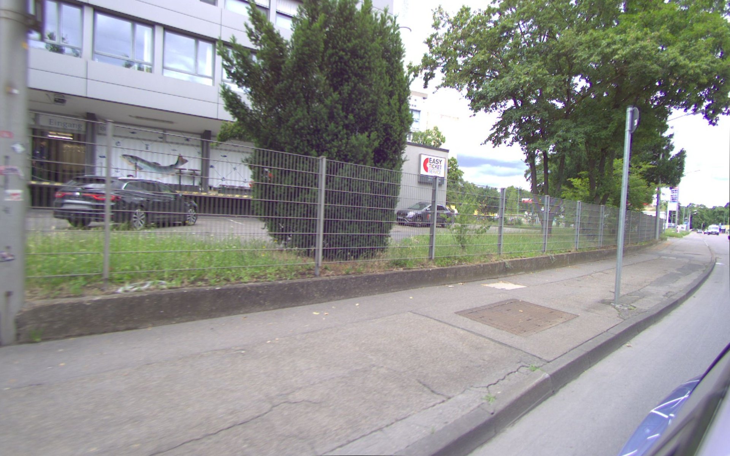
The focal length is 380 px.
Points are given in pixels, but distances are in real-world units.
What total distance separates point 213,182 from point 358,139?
2.33 m

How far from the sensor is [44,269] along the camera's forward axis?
3.69 metres

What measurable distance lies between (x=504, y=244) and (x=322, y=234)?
564cm

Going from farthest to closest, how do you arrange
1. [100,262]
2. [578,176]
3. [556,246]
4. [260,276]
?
[578,176]
[556,246]
[260,276]
[100,262]

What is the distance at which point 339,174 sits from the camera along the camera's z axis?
565 cm

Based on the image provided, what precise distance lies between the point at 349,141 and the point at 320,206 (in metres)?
1.26

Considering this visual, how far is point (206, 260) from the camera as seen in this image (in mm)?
4899

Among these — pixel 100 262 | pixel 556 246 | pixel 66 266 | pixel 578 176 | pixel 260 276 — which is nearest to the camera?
pixel 66 266

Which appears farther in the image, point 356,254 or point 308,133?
point 356,254

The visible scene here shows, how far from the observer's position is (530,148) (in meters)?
13.7

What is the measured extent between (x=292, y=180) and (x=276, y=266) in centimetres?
145

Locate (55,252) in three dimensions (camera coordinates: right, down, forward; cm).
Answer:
(-323, 29, 400)

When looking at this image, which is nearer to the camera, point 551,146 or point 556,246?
point 556,246

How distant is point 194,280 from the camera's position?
14.1 feet

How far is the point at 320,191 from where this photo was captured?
5962 millimetres

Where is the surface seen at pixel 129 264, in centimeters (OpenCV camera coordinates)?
(-256, 44, 419)

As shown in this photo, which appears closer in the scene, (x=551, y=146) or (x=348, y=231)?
(x=348, y=231)

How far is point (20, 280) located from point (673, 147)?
33001mm

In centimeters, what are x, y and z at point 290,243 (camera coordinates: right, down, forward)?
(-109, 30, 591)

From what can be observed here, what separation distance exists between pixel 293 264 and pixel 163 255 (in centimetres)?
166

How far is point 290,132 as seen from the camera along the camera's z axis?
223 inches

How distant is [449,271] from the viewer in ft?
22.7

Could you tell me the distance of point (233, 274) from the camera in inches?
183
